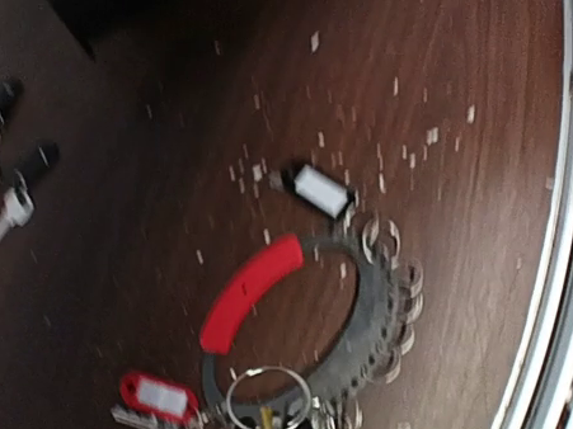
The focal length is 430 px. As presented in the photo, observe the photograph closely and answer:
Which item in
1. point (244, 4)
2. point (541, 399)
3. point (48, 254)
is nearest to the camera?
point (541, 399)

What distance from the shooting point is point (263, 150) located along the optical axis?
262mm

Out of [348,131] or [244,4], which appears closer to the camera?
[348,131]

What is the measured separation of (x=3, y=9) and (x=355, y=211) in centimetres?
38.8

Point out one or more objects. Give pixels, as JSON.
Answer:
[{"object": "keyring", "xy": [358, 336]}, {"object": "small silver ring", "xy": [263, 396]}]

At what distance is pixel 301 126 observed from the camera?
0.26 meters

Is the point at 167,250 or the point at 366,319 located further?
the point at 167,250

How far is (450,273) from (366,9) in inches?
7.54

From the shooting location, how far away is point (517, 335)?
0.723 feet

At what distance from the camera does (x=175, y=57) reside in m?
0.29

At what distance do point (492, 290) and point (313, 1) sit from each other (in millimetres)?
231

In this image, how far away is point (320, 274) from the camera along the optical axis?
241 mm

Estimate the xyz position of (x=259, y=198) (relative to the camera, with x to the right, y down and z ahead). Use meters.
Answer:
(-0.016, -0.009, 0.254)

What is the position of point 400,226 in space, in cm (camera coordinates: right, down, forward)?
(6.6, 0.7, 24.2)

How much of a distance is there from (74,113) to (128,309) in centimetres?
15.1

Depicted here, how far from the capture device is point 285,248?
244 millimetres

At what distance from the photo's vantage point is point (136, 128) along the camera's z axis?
27.5 cm

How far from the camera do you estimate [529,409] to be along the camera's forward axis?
20.9cm
